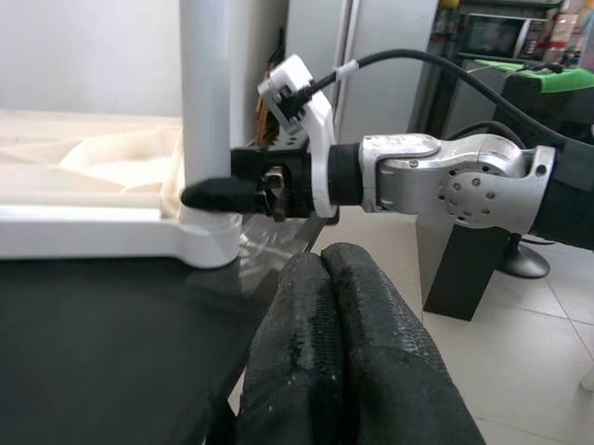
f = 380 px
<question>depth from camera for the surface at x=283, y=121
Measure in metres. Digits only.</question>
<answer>0.267</answer>
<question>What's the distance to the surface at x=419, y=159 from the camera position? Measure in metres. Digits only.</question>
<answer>0.259</answer>
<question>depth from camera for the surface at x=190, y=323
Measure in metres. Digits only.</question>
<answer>0.282</answer>
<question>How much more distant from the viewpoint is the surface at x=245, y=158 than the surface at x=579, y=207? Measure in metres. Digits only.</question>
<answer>0.082</answer>
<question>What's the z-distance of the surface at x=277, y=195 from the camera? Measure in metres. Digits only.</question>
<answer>0.283</answer>
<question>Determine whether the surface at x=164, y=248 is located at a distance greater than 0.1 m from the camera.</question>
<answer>yes</answer>
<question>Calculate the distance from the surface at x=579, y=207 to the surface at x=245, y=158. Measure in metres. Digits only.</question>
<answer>0.237</answer>
